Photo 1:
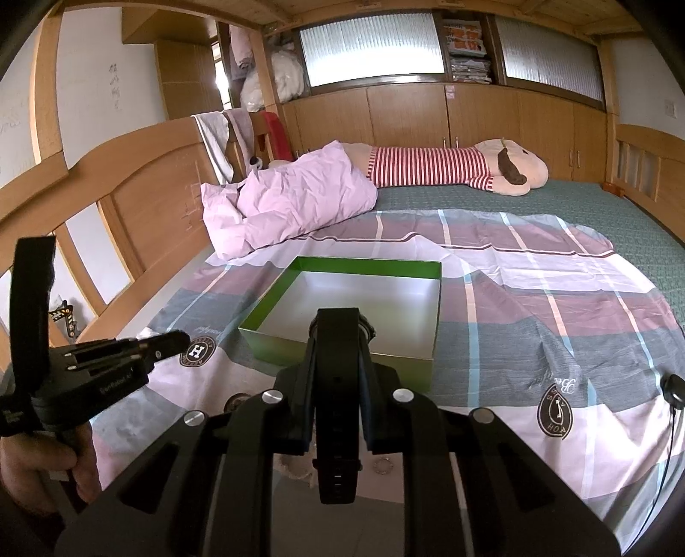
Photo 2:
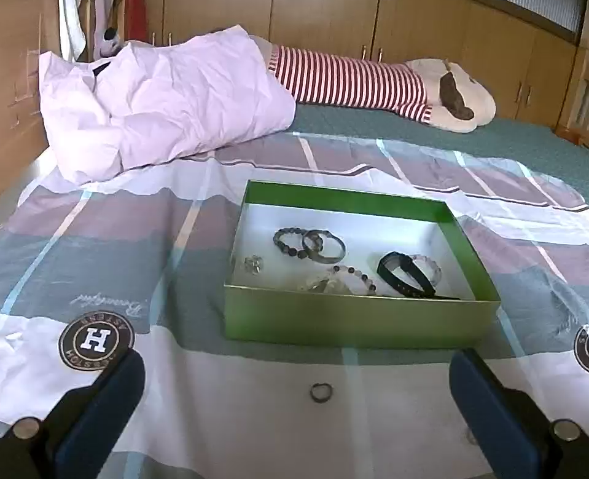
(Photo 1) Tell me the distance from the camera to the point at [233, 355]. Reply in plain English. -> That's 412mm.
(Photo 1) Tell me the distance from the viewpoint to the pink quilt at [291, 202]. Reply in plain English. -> I'd say 736mm.
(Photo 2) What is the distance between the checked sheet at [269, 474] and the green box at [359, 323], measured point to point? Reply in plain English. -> Roughly 162mm in a straight line.
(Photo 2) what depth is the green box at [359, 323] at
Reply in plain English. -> 347mm, roughly.
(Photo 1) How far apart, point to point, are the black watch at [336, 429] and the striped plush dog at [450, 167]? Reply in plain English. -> Approximately 1110mm.
